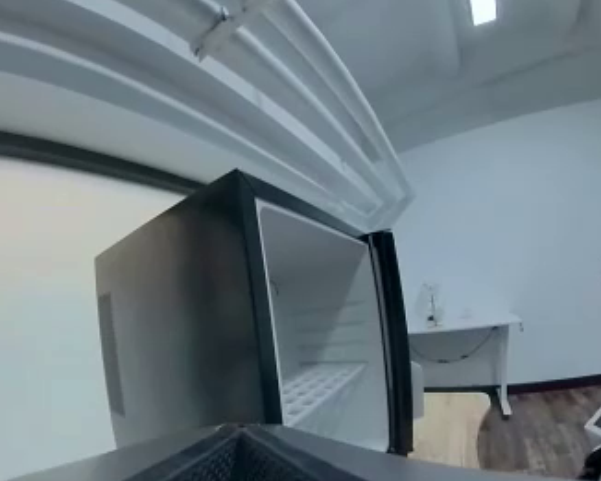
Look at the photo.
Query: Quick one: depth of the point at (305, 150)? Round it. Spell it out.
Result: One hundred seventy-four centimetres.
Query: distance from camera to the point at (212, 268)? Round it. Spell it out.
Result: Twenty-four centimetres.
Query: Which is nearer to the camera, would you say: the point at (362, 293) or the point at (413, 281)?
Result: The point at (362, 293).
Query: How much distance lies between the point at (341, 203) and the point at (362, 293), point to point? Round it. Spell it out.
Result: One hundred ninety-five centimetres.
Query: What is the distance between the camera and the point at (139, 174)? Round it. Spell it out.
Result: One hundred seven centimetres.
